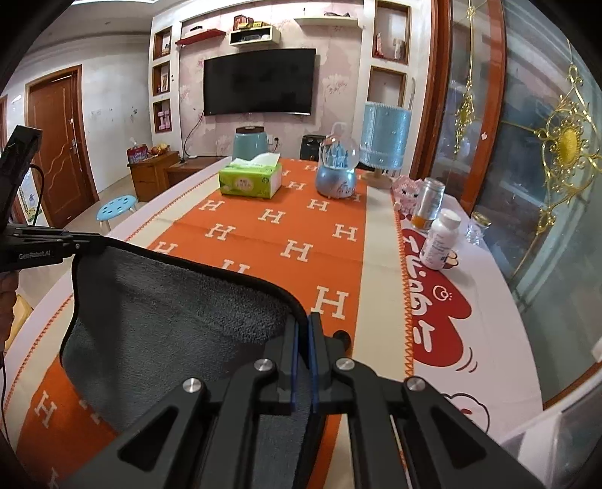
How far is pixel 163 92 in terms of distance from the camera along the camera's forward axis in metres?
1.68

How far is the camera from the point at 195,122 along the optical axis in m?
1.96

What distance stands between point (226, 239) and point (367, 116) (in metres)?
0.49

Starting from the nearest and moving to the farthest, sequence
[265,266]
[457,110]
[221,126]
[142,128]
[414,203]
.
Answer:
[265,266] → [414,203] → [457,110] → [221,126] → [142,128]

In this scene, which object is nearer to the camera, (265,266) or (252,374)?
(252,374)

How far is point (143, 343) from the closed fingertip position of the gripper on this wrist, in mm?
170

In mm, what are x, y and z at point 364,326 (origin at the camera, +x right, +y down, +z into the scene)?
(77, 84, 268)

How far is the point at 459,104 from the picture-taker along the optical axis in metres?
0.71

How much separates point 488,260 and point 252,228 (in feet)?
1.72

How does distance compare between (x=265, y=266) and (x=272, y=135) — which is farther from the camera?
(x=272, y=135)

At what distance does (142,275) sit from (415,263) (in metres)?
0.40

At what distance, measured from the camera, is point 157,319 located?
0.19 metres

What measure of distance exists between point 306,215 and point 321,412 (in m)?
0.43

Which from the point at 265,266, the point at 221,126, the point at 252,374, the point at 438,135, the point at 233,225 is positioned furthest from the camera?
the point at 221,126

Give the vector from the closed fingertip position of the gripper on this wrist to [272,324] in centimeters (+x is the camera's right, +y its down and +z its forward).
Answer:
(-1.9, 0.4, 0.5)

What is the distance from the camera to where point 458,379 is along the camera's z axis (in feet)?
0.67

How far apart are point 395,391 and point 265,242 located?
345 millimetres

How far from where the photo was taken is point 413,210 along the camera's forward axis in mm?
509

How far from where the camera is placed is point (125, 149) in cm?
248.7

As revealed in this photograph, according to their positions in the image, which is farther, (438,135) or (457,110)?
(438,135)

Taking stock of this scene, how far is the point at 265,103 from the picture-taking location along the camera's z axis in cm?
169.1

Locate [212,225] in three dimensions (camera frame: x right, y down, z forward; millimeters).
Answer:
(-175, -65, 423)

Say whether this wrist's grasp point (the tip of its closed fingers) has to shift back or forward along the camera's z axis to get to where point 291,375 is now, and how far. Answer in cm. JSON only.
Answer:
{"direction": "back", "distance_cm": 5.5}

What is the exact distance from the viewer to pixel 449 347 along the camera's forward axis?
9.56 inches

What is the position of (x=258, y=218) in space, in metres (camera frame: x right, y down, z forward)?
(-0.087, -0.080, 0.448)

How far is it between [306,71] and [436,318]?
6.612ft

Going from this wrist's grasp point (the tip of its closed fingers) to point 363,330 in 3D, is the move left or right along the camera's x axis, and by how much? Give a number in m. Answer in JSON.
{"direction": "right", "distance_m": 0.073}
